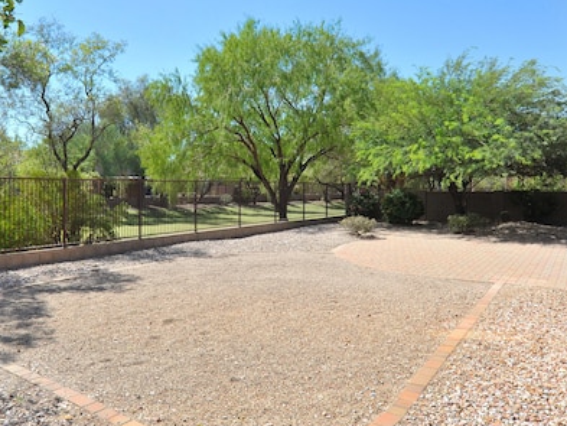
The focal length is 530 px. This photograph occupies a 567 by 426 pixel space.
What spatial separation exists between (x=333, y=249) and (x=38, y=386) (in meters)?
11.4

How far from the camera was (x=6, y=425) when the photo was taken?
344cm

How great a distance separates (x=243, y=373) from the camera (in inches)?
186

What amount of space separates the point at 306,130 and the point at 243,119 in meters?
2.68

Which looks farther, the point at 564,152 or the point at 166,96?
the point at 166,96

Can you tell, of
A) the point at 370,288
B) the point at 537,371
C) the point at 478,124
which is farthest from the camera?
the point at 478,124

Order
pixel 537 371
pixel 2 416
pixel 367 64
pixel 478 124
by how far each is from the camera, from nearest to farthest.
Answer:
pixel 2 416 < pixel 537 371 < pixel 478 124 < pixel 367 64

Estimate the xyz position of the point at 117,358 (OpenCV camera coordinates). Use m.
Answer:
(-1.63, 1.44, 5.02)

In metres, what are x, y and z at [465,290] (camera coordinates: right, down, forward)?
(2.90, 1.27, 8.94)

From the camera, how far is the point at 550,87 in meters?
18.1

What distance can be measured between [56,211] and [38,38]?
1192 centimetres

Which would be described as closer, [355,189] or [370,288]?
[370,288]

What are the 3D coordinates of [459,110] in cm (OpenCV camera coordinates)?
(555, -326, 1779)

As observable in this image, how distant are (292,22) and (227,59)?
3.57m

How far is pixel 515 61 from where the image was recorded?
1880 cm

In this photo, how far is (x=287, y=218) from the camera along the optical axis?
942 inches

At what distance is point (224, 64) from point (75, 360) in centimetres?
1800

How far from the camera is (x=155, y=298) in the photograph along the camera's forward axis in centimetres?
791

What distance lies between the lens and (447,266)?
38.7ft

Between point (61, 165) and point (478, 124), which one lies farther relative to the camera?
point (61, 165)

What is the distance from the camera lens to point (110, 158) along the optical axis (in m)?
37.7

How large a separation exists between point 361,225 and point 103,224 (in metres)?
8.92

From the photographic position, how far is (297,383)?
4.52m
